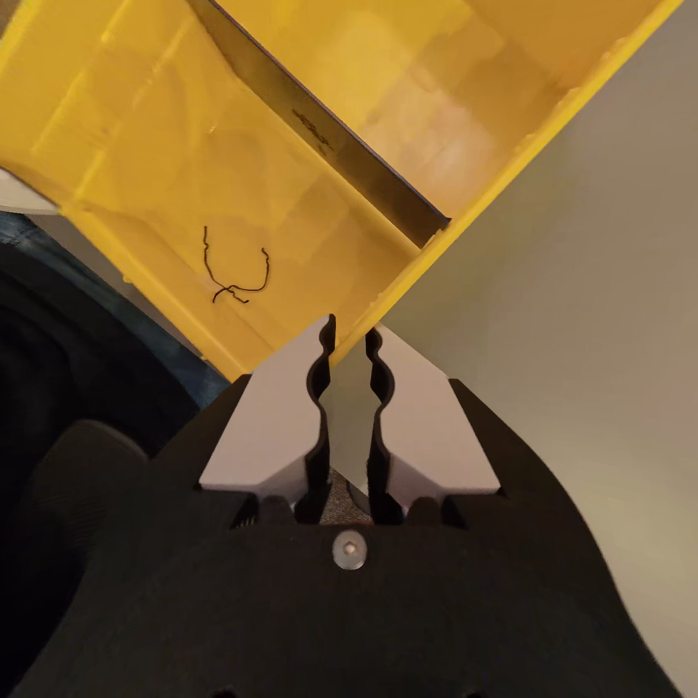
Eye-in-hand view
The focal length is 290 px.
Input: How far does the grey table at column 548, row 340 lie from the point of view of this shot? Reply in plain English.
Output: From the lens, the grey table at column 548, row 340 is about 20.3 cm away.
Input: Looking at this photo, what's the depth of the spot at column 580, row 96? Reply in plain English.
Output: In camera coordinates, the spot at column 580, row 96 has a depth of 10.2 cm.
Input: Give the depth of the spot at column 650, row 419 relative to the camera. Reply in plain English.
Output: Relative to the camera, the spot at column 650, row 419 sits at a depth of 19.7 cm.
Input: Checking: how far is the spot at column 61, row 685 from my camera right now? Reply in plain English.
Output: The camera is separated from the spot at column 61, row 685 by 3.9 cm.
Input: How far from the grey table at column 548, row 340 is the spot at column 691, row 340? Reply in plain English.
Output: A string stretched from the spot at column 691, row 340 to the grey table at column 548, row 340 would measure 8.5 cm.
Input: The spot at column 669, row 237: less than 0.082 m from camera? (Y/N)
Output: N
